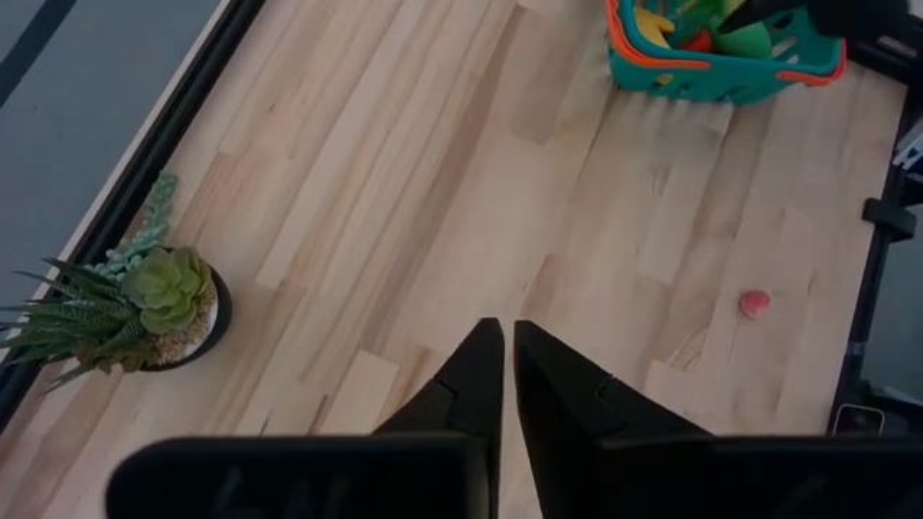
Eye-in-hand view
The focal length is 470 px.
Operator: How far is the small green potted plant at <136, 315> from where the fingertips are?
1. 244 mm
2. 366 mm
Robot: 2
